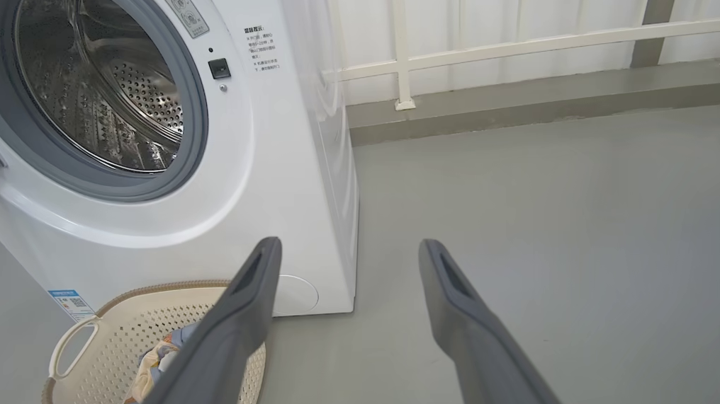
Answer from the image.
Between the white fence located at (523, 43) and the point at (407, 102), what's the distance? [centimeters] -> Roughly 40.0 centimeters
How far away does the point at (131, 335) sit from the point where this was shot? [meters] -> Roughly 0.579 meters
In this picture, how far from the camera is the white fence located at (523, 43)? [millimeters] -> Roughly 1131 millimeters
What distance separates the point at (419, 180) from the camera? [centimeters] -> Roughly 98.3 centimeters
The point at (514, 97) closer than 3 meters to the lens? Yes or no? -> Yes
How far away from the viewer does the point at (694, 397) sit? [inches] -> Roughly 17.9 inches
